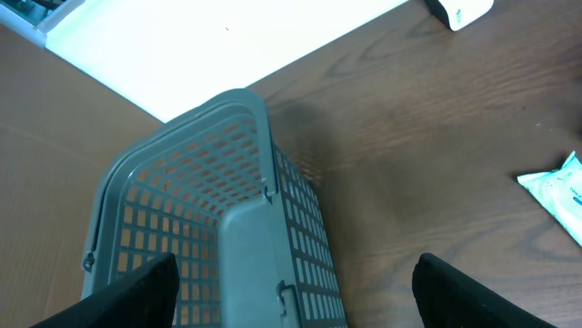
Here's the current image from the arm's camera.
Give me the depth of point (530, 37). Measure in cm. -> 51.6 cm.
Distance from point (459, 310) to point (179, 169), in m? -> 0.476 m.
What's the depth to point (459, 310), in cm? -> 7.0 cm.
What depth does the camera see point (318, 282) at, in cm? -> 37.0 cm.
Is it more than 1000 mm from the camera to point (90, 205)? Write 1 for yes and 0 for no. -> 0
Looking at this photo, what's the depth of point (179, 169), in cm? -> 48.7 cm.
